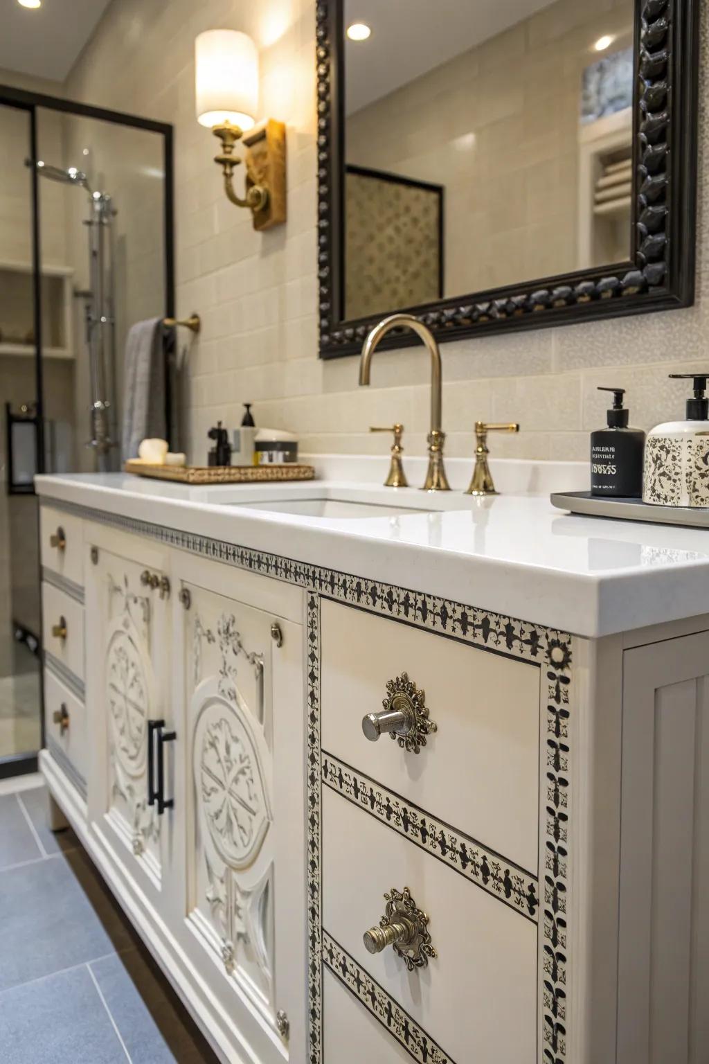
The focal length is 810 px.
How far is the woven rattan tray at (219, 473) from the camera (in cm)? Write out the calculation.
Opposite edges: (125, 471), (315, 475)
Actual size ≈ 38.1 cm
Apparent size = √((315 − 125)² + (475 − 471)²) = 190 px
Depth = focal length × actual size / apparent size = 810 × 38.1 / 190 = 162.4 cm
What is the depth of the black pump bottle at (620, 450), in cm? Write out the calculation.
Opposite edges: (620, 388), (613, 497)
Actual size ≈ 13.1 cm
Apparent size = √((620 − 613)² + (497 − 388)²) = 109 px
Depth = focal length × actual size / apparent size = 810 × 13.1 / 109 = 97.3 cm
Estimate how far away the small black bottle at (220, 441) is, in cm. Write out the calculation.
Opposite edges: (219, 421), (219, 467)
Actual size ≈ 10.6 cm
Apparent size = 467 − 421 = 46 px
Depth = focal length × actual size / apparent size = 810 × 10.6 / 46 = 186.7 cm
